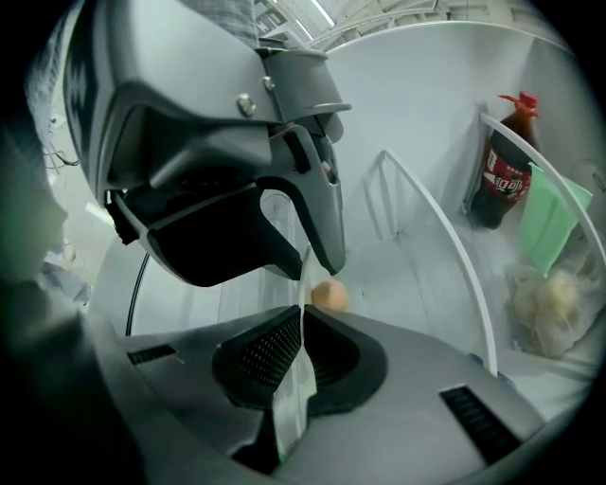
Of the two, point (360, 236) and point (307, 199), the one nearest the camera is point (307, 199).
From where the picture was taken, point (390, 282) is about 33.4 centimeters away.
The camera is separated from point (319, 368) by 6.8 centimeters.
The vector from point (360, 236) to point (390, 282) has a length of 14.7 centimeters.
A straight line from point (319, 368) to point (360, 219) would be 29.4 centimeters long.
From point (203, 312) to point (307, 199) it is 23.1 centimeters.
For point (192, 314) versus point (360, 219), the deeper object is point (360, 219).
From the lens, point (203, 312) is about 18.4 centimeters away.
